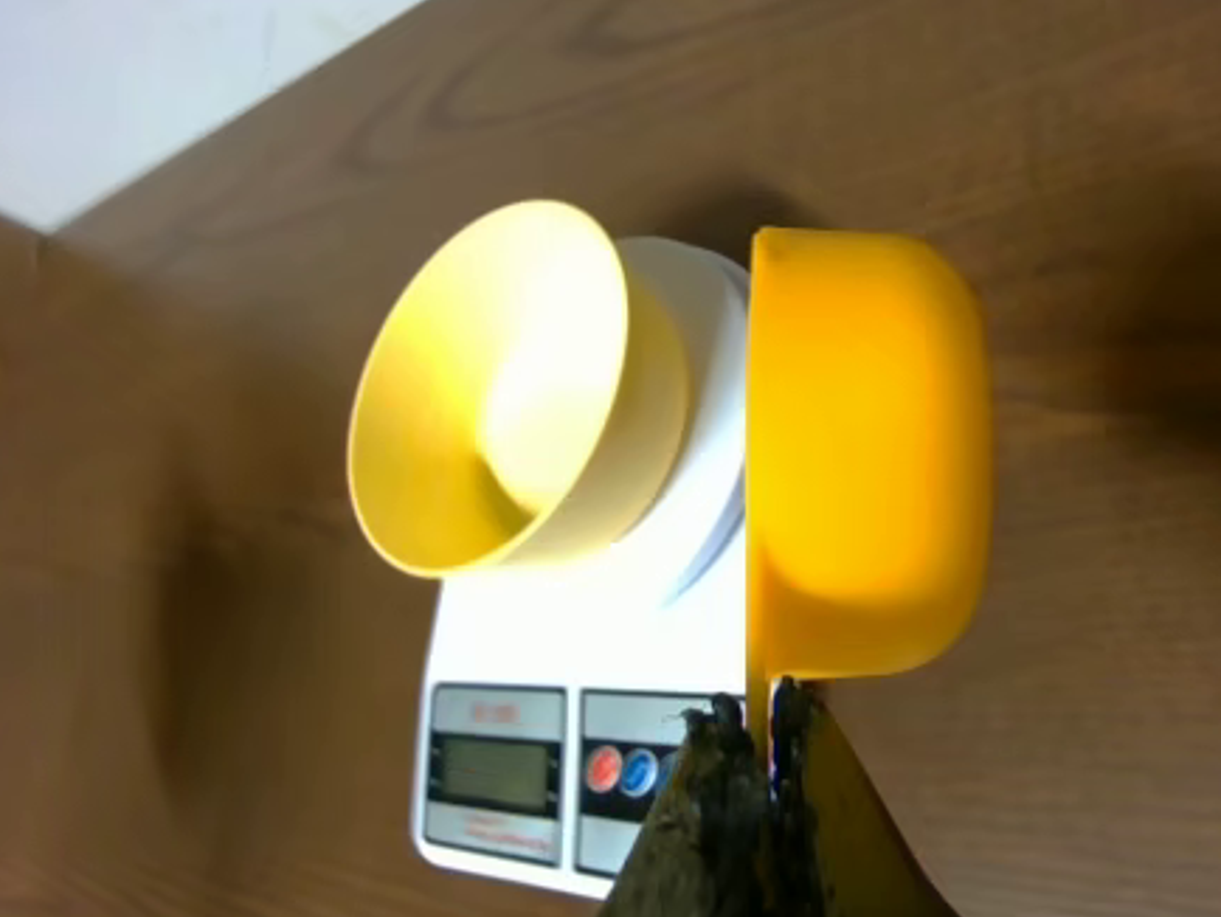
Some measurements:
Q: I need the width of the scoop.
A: Just about 28 millimeters.
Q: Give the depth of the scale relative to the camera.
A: Roughly 296 millimeters from the viewpoint.
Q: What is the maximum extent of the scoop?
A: My estimate is 52 millimeters.
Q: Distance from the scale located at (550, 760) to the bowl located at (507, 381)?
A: About 130 millimeters.
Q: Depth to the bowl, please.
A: Maybe 322 millimeters.
